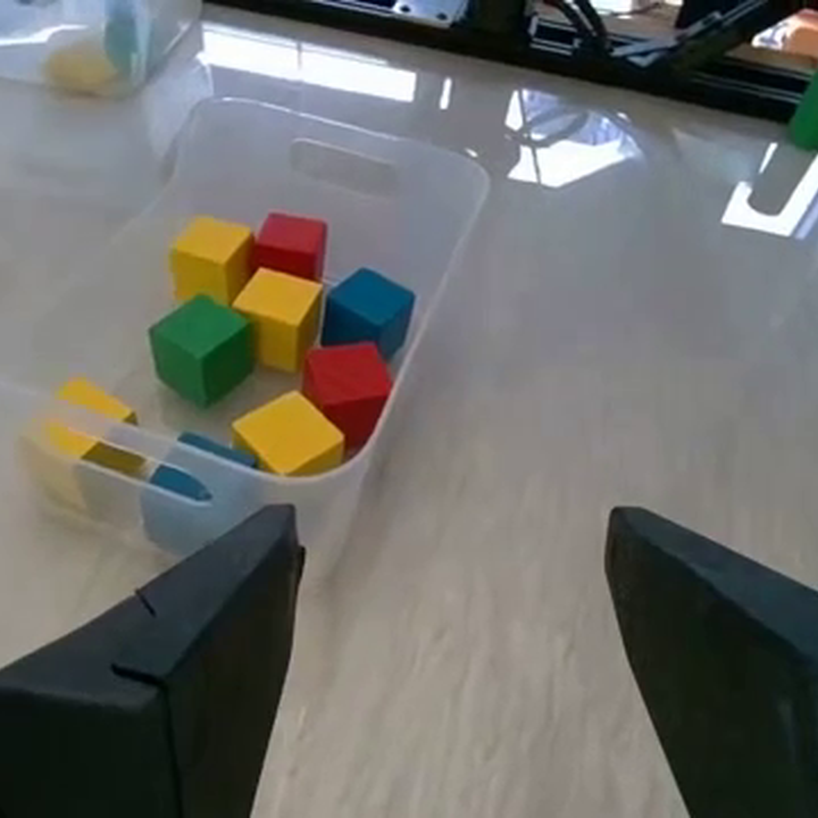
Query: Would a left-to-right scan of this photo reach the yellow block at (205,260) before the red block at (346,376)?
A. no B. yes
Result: B. yes
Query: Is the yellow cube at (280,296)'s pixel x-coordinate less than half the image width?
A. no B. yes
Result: B. yes
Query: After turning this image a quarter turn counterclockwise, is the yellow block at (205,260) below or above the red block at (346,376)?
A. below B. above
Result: A. below
